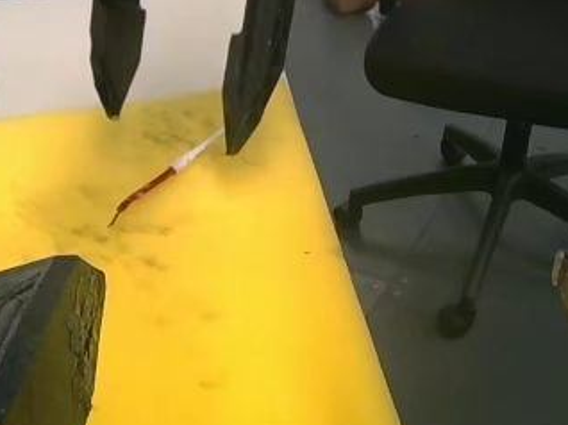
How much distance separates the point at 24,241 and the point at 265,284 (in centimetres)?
10.8

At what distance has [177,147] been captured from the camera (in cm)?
34.9

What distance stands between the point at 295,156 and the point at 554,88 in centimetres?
73.2

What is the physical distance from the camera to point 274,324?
0.26m

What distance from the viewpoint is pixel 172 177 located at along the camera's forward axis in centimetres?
33.6

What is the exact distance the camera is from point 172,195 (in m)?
0.33

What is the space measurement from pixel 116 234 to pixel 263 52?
100 mm

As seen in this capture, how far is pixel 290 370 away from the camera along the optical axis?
0.24 metres

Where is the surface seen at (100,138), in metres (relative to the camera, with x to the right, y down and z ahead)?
(-0.094, -0.037, 0.361)

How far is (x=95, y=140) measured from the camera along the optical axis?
36.0cm

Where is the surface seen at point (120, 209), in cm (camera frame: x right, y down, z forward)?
(-7.3, -0.1, 31.3)

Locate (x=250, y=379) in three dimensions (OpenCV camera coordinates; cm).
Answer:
(-1.2, 5.8, 24.2)

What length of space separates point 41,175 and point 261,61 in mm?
122

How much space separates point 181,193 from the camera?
326 millimetres

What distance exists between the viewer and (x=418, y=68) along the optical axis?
102.2 centimetres

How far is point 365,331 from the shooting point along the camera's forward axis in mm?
261

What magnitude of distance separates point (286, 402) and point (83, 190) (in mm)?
154
